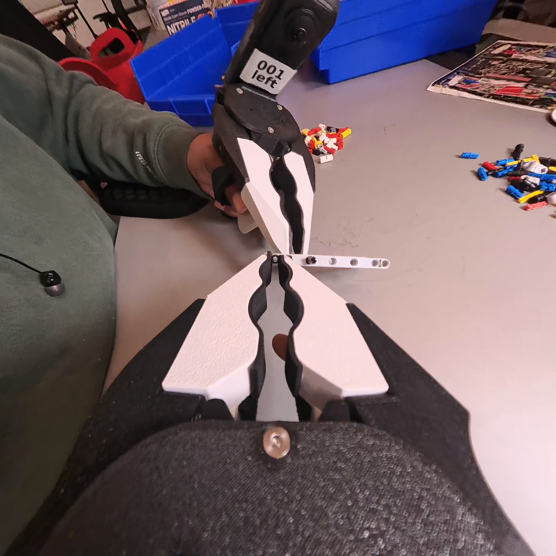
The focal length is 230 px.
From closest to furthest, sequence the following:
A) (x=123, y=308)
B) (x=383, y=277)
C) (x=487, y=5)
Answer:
(x=383, y=277) < (x=123, y=308) < (x=487, y=5)

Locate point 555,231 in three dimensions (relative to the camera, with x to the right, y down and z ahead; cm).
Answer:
(23.5, -3.9, 19.8)

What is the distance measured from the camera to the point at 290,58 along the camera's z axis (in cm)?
18.0

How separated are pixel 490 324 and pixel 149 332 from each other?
11.01 inches

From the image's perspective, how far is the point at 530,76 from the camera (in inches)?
12.96

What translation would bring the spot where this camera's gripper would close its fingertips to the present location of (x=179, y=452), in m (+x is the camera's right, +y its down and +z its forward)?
(-0.020, 0.050, -0.105)

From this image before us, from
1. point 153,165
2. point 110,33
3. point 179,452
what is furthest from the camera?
point 110,33

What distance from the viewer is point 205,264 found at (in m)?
0.252

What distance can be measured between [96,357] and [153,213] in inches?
7.33

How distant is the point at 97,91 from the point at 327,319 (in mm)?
409

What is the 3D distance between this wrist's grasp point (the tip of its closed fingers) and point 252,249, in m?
0.103

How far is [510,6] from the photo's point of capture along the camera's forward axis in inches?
47.41

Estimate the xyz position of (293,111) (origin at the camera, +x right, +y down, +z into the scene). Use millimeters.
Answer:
(26, -289, 406)

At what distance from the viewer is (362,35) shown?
378 millimetres

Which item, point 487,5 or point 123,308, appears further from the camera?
point 487,5

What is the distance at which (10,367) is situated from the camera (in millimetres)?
155

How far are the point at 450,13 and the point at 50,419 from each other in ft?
2.318

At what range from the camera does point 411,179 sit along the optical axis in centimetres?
26.3

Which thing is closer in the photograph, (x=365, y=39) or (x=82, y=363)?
(x=82, y=363)

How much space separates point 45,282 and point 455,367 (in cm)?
31.9

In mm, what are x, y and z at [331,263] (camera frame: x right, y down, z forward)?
(39, -10, 169)

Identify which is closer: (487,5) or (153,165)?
(153,165)

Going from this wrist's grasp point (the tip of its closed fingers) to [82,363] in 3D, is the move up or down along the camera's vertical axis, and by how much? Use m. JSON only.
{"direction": "down", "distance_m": 0.085}

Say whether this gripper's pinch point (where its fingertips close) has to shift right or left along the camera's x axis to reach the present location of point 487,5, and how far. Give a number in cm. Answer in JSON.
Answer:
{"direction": "right", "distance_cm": 33.1}

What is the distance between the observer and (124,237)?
0.303m

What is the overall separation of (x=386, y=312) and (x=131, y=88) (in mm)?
918

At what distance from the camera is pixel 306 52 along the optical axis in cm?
17.6
